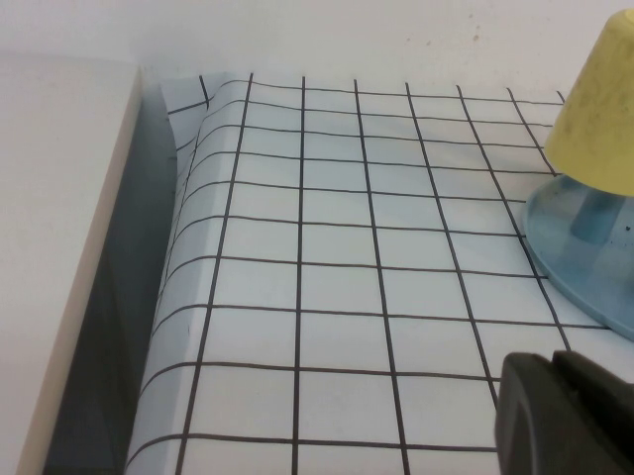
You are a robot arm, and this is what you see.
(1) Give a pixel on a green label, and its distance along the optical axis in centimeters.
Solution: I don't see the green label anywhere in the frame.
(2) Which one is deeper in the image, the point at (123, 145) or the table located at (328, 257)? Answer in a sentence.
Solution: It's the point at (123, 145).
